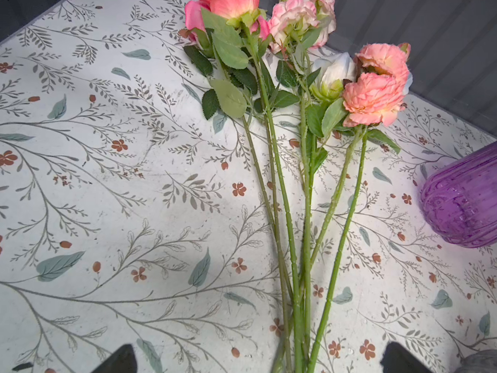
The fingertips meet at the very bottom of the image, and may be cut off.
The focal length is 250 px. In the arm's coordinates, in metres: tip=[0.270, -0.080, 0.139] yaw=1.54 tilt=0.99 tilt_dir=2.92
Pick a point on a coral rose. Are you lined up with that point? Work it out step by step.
Coral rose: pixel (374, 95)
Spot straight below the gripper: (213, 360)
Offset right in the image ≈ 0.153 m
Offset up in the image ≈ 0.246 m
Image right, in the arm's axes = (cos(yaw), sin(yaw)) = (cos(1.54), sin(1.54)) = (0.031, 1.000)
Image up, in the arm's axes = (-sin(yaw), cos(yaw)) = (-1.000, 0.031)
Move = offset right · image right + offset up · image up = 0.153 · (0.031, 1.000) + 0.246 · (-1.000, 0.031) = (-0.241, 0.161) m
Goal = tip + move = (0.270, -0.080) + (-0.241, 0.161) = (0.029, 0.081) m
Length of the move = √((-0.241)² + 0.161²) = 0.290 m
Lined up (within 0.02 m)? 0.290 ≥ 0.02, so no
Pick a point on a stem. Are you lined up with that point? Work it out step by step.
Stem: pixel (362, 131)
Spot straight below the gripper: (213, 360)
Offset right in the image ≈ 0.171 m
Offset up in the image ≈ 0.247 m
Image right, in the arm's axes = (cos(yaw), sin(yaw)) = (cos(1.54), sin(1.54)) = (0.031, 1.000)
Image up, in the arm's axes = (-sin(yaw), cos(yaw)) = (-1.000, 0.031)
Move = offset right · image right + offset up · image up = 0.171 · (0.031, 1.000) + 0.247 · (-1.000, 0.031) = (-0.242, 0.179) m
Goal = tip + move = (0.270, -0.080) + (-0.242, 0.179) = (0.028, 0.099) m
Length of the move = √((-0.242)² + 0.179²) = 0.301 m
Lined up (within 0.02 m)? 0.301 ≥ 0.02, so no
